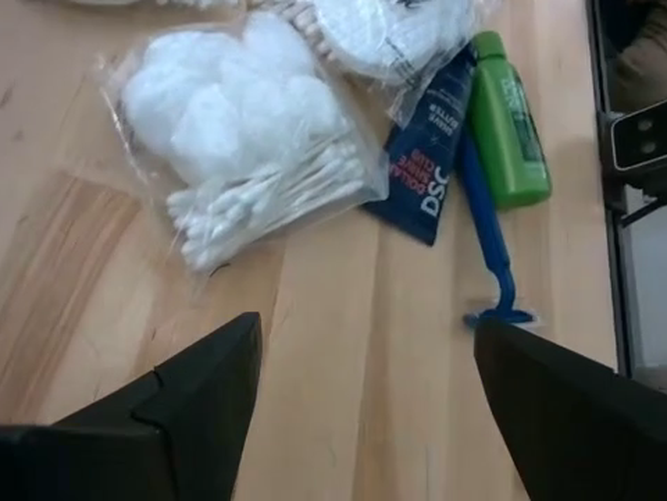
1. I want the one farther from the camera, point column 270, row 201 or point column 159, row 415.
point column 270, row 201
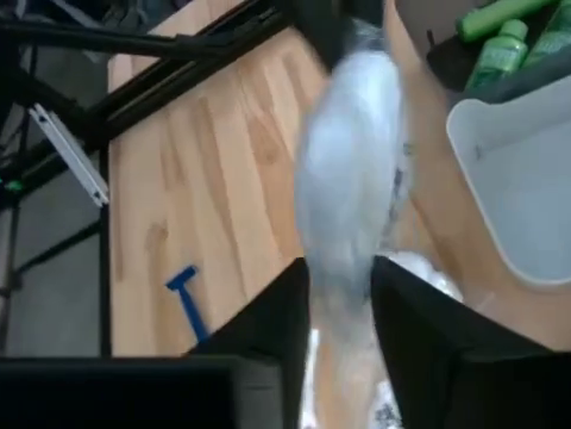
2. I want the one farther from the camera, point column 107, row 293 or point column 117, row 86.
point column 117, row 86
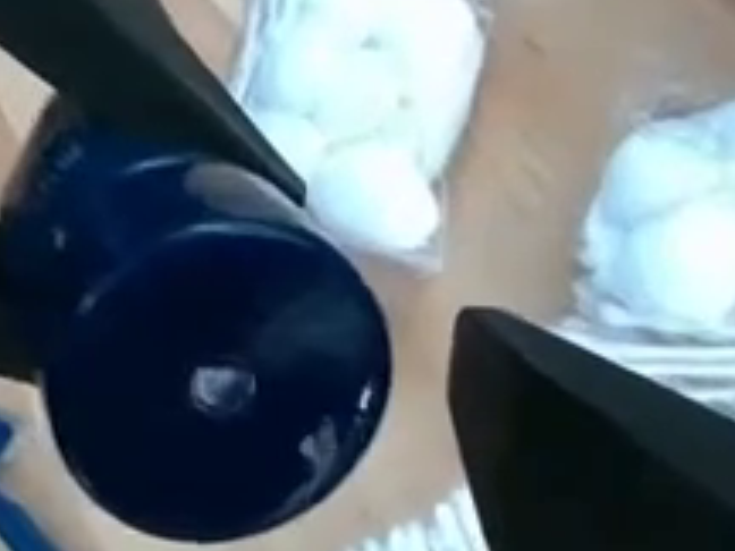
3. I want the one farther from the camera, point column 393, row 416 or point column 539, row 362.
point column 393, row 416
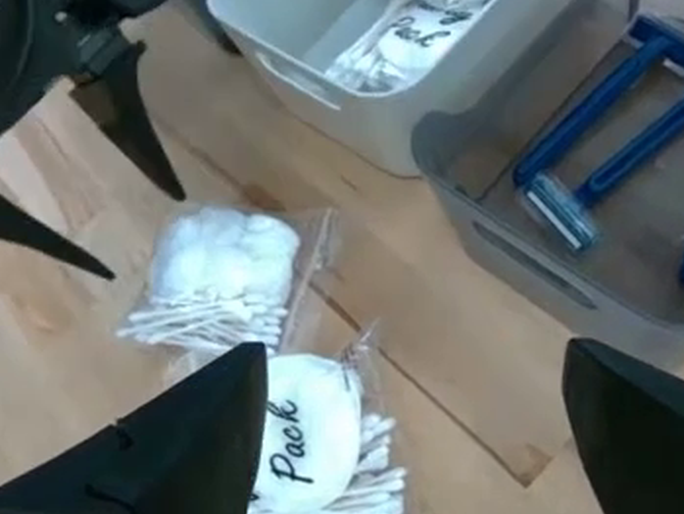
4. I want the one farther from the camera, point column 581, row 369 or point column 293, row 291.
point column 293, row 291
